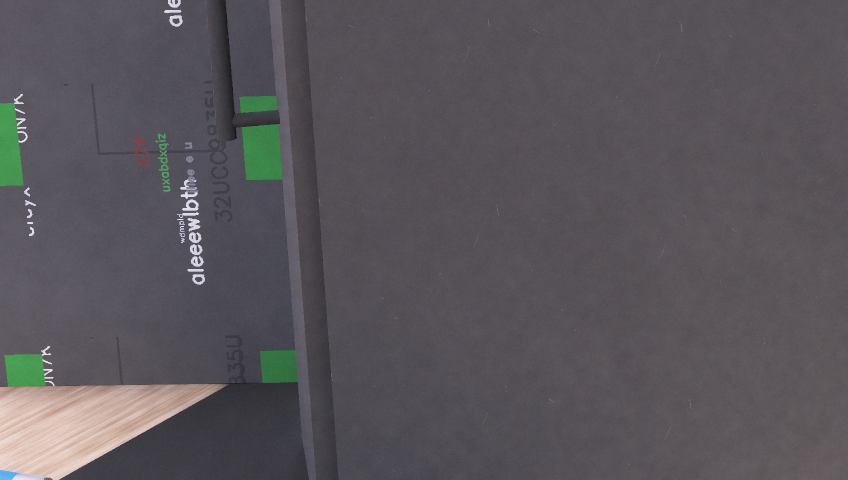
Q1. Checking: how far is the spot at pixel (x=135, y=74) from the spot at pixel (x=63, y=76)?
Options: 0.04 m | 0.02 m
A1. 0.04 m

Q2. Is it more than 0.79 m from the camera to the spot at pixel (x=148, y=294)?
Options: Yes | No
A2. Yes

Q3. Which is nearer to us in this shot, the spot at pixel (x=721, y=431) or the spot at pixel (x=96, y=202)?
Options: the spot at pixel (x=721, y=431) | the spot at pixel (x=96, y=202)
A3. the spot at pixel (x=721, y=431)

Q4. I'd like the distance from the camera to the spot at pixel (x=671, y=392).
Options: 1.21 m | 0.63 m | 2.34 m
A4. 1.21 m

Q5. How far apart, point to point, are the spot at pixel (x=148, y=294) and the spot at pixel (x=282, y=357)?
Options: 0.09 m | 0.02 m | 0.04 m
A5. 0.09 m

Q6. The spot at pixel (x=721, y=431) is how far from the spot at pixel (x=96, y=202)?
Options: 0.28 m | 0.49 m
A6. 0.49 m

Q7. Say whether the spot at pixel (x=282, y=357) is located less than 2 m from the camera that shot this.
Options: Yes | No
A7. Yes

